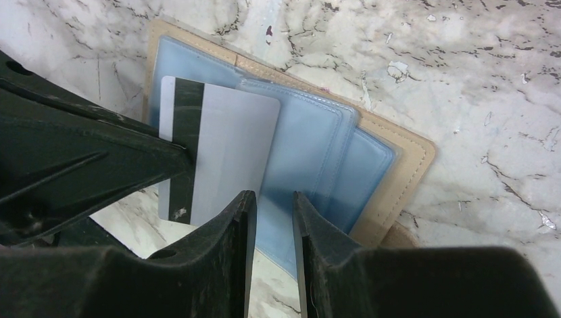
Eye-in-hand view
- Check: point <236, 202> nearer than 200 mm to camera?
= yes
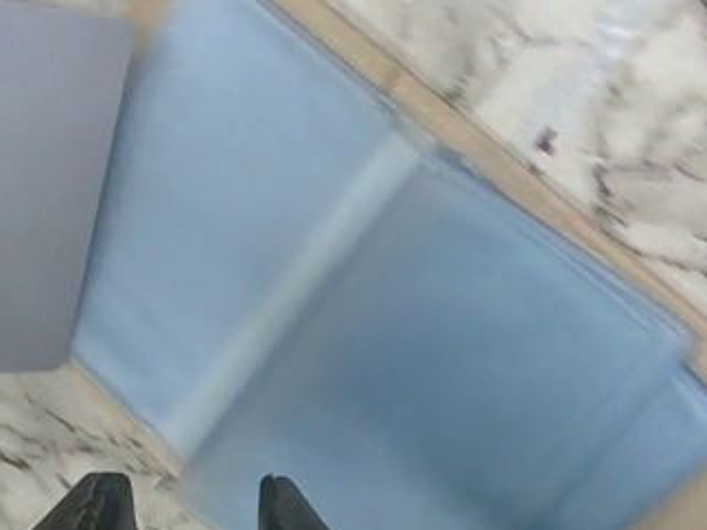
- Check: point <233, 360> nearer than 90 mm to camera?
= no
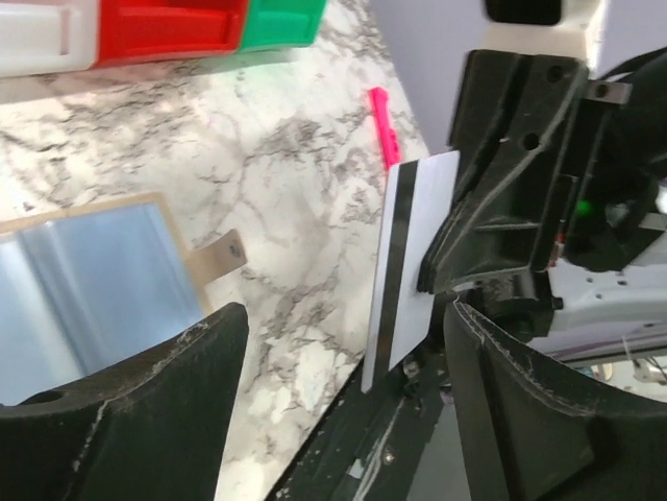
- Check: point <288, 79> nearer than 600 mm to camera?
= yes
